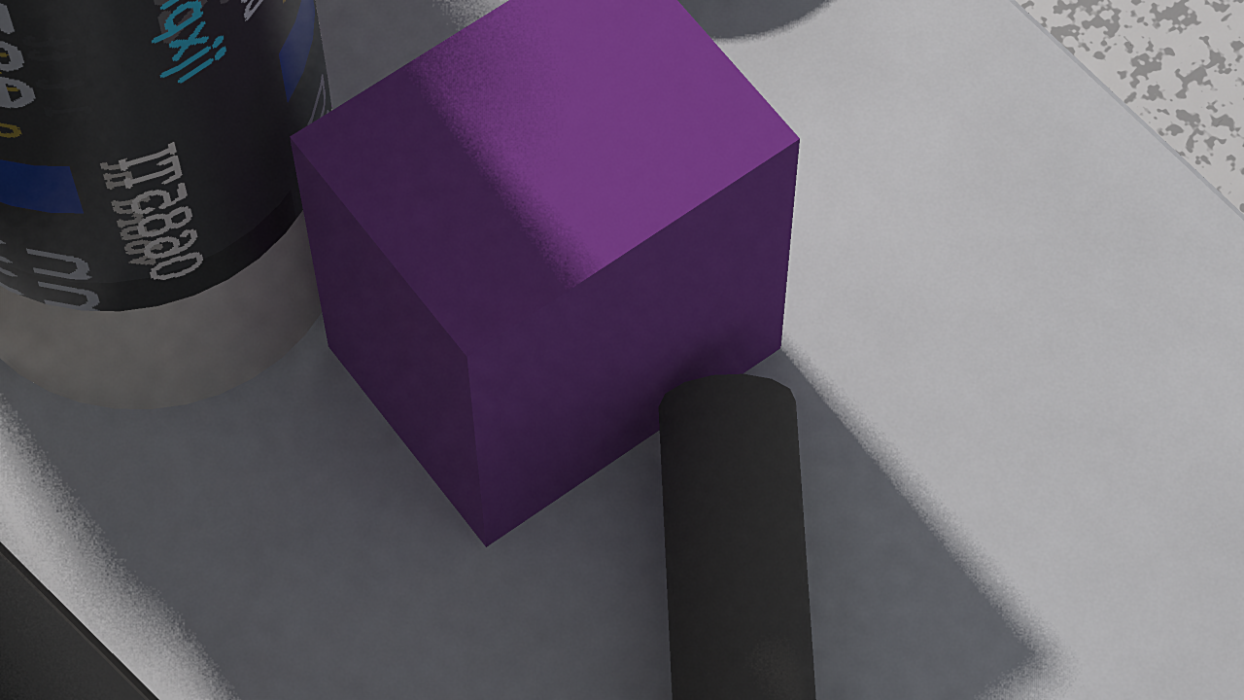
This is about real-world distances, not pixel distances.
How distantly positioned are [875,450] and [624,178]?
0.300 feet

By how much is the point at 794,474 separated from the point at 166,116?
0.437ft

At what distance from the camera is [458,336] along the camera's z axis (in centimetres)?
53.0

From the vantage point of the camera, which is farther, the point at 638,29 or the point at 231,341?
the point at 231,341

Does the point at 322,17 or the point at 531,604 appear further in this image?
the point at 322,17

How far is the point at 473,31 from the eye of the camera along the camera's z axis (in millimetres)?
556

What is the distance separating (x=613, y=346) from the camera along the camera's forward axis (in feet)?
1.851

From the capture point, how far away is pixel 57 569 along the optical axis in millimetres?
597

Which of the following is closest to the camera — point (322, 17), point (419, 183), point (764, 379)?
point (419, 183)

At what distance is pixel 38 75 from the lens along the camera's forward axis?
50.4 centimetres

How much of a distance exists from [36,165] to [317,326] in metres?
0.100

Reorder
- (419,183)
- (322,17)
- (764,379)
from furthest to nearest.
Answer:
(322,17) > (764,379) > (419,183)

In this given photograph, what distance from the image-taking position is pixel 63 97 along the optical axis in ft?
1.675

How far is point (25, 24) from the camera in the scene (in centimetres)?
49.1

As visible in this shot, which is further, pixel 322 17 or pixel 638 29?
pixel 322 17

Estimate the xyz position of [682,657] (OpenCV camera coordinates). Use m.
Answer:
(0.010, 0.053, 0.568)

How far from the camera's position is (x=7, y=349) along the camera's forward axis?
60.6 centimetres

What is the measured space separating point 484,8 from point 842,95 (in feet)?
0.240

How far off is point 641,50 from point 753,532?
0.086m

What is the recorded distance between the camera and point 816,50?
2.118ft

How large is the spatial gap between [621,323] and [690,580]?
0.048m

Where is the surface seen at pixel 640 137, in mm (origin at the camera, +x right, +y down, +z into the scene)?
(3, -35, 547)

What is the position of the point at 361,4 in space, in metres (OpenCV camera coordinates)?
(-0.052, -0.068, 0.651)
